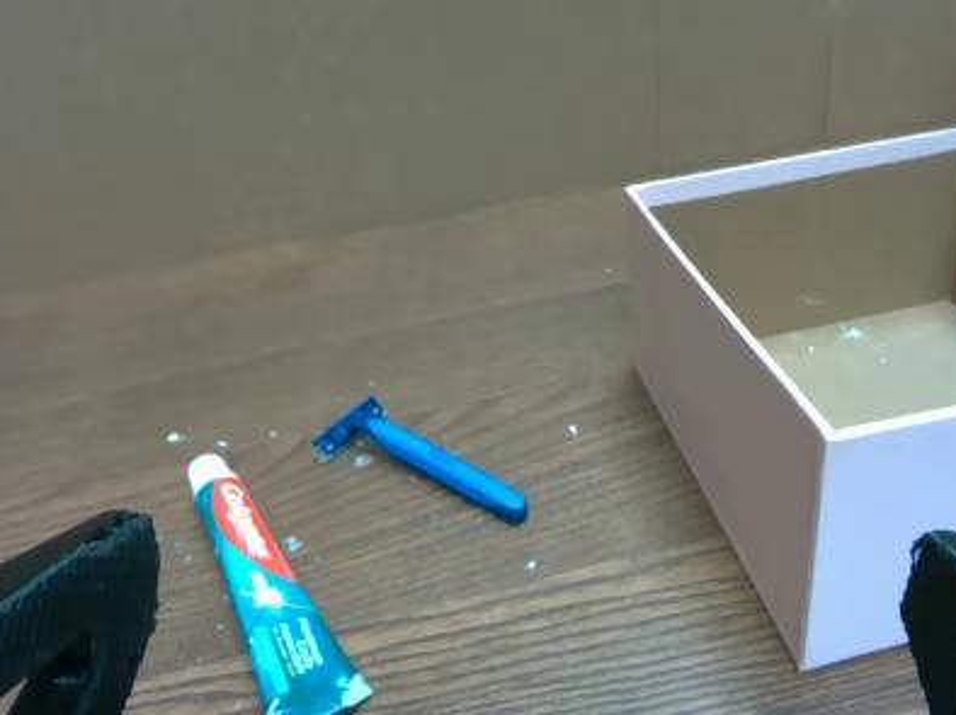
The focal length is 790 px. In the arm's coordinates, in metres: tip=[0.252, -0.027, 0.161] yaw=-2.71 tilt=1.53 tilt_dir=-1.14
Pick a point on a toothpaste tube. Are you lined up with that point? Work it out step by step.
Toothpaste tube: at (311, 679)
Going straight down, the gripper lands: below the picture
Offset right in the picture ≈ -0.088 m
Offset up in the picture ≈ 0.101 m
Picture right, in the arm's axes = (cos(yaw), sin(yaw)) = (cos(-2.71), sin(-2.71)) = (-0.908, -0.418)
Picture up, in the arm's axes = (-sin(yaw), cos(yaw)) = (0.418, -0.908)
Move = offset right × picture right + offset up × picture up = -0.088 × (-0.908, -0.418) + 0.101 × (0.418, -0.908) = (0.122, -0.055) m
Goal = tip + move = (0.252, -0.027) + (0.122, -0.055) = (0.374, -0.082) m
Length of the move = √(0.122² + (-0.055)²) = 0.134 m
Lined up (within 0.02 m)? 0.134 ≥ 0.02, so no
